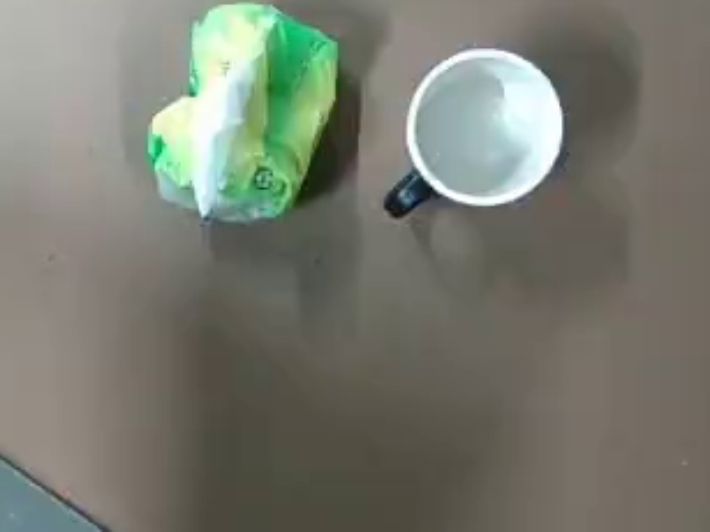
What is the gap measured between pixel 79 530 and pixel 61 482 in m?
0.039

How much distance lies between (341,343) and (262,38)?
0.223 metres

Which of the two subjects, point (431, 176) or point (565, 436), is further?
point (565, 436)

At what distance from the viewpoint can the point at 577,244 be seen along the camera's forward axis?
0.641 m

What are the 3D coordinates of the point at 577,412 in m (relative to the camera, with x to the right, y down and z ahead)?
(0.161, 0.106, 0.652)

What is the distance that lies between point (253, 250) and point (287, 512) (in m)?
0.193

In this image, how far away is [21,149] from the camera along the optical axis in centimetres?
63.1

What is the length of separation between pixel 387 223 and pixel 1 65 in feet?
0.966

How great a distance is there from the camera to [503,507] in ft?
2.161

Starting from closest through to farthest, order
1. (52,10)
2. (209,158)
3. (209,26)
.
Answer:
(209,158), (209,26), (52,10)

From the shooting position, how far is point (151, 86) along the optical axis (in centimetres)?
62.9

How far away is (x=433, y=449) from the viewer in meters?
0.655

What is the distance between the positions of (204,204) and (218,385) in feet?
0.523

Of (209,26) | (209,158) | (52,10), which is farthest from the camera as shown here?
(52,10)

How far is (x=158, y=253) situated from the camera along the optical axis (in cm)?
64.0

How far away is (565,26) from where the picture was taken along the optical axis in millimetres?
625

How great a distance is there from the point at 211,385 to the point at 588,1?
0.382m

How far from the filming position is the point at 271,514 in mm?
658

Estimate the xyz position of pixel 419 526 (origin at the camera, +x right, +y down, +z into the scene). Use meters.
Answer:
(0.047, 0.190, 0.660)

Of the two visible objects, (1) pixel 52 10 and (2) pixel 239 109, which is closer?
(2) pixel 239 109

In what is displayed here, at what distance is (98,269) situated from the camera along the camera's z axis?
641 millimetres

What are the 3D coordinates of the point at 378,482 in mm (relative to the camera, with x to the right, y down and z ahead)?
(17, 157, 656)

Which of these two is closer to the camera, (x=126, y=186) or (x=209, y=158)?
(x=209, y=158)
